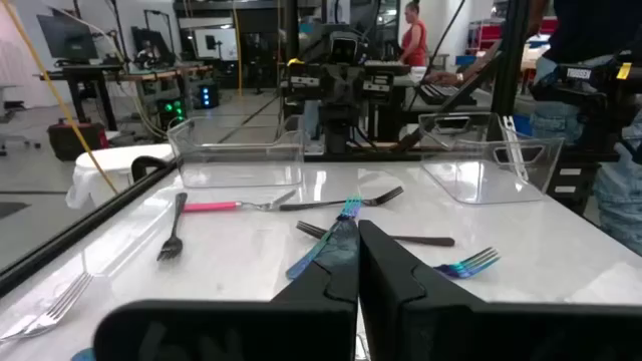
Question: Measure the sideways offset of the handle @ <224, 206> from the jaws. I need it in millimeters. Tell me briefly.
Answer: Something like 169 mm left.

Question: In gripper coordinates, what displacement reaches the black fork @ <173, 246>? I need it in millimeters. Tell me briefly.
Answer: Move 203 mm left, 160 mm down and 263 mm forward.

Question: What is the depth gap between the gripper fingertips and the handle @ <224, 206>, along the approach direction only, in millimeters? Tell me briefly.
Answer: 375 mm ahead.

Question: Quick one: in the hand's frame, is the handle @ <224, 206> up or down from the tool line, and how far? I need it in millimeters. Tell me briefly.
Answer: The gripper should go 154 mm down.

